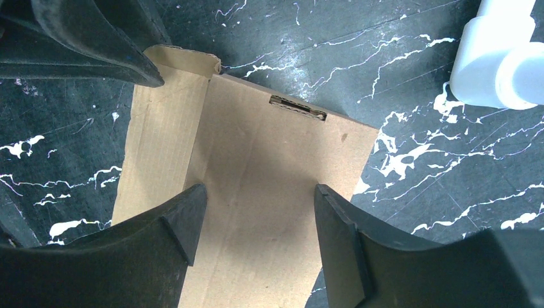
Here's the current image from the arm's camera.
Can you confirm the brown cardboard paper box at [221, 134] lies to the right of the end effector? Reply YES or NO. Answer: NO
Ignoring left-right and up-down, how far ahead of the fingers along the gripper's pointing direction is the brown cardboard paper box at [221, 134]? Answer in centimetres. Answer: 1.7 cm
